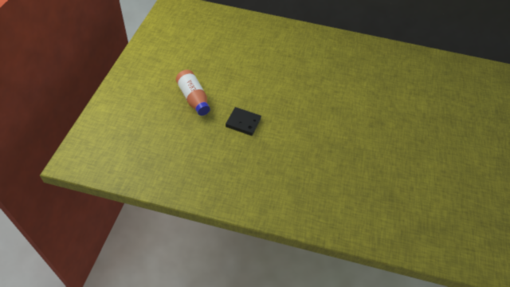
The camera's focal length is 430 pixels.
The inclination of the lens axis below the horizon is 53 degrees.
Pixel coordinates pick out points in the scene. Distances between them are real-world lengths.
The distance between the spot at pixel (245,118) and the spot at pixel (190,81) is 0.153 m.
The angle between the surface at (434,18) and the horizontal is 90 degrees.
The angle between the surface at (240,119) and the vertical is 90 degrees.
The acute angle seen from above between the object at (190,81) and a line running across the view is 63 degrees.
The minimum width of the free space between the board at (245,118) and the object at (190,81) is 0.046 m.
